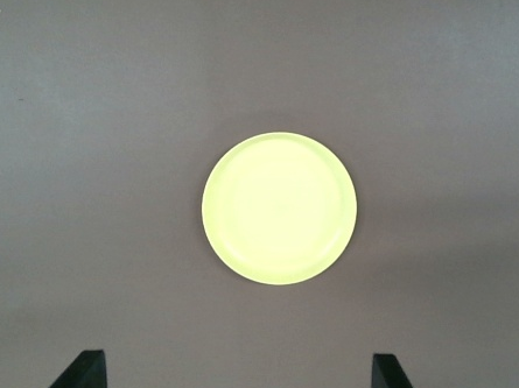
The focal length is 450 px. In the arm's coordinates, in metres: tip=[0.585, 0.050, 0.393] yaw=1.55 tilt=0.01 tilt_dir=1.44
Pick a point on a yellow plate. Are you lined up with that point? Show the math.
Yellow plate: at (279, 194)
Where the gripper would land: (257, 213)
Offset right in the image ≈ 0.027 m
Offset up in the image ≈ 0.023 m
Image right, in the arm's axes = (cos(yaw), sin(yaw)) = (cos(1.55), sin(1.55)) = (0.021, 1.000)
Image up, in the arm's axes = (-sin(yaw), cos(yaw)) = (-1.000, 0.021)
Move = offset right · image right + offset up · image up = 0.027 · (0.021, 1.000) + 0.023 · (-1.000, 0.021) = (-0.022, 0.027) m
Target = tip + move = (0.585, 0.050) + (-0.022, 0.027) = (0.563, 0.077) m
Length of the move = √((-0.022)² + 0.027²) = 0.035 m
Lined up (within 0.02 m)? 0.035 ≥ 0.02, so no
